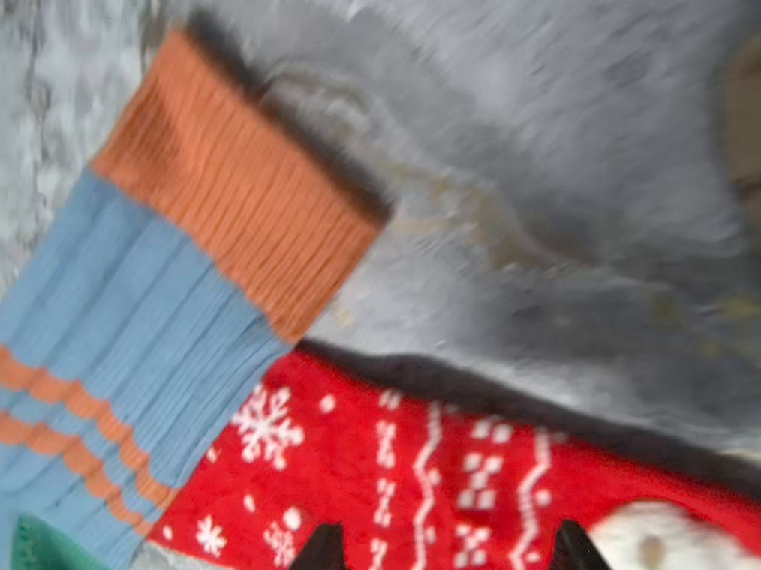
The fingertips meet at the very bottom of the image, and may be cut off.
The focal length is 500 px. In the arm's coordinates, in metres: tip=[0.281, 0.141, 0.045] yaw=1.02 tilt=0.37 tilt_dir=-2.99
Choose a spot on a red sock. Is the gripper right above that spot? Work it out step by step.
Red sock: pixel (452, 492)
Where the gripper would land: (492, 460)
Offset right in the image ~ -0.010 m
Offset up in the image ~ -0.009 m
Image right, in the arm's axes = (cos(yaw), sin(yaw)) = (cos(1.02), sin(1.02)) = (0.523, 0.852)
Image up, in the arm's axes = (-sin(yaw), cos(yaw)) = (-0.852, 0.523)
Move = offset right * image right + offset up * image up = -0.010 * (0.523, 0.852) + (-0.009) * (-0.852, 0.523) = (0.002, -0.013) m
Target = tip + move = (0.281, 0.141) + (0.002, -0.013) = (0.283, 0.128) m
Length of the move = sqrt(0.002**2 + (-0.013)**2) = 0.013 m
Lined up (within 0.02 m)? 0.013 < 0.02, so yes
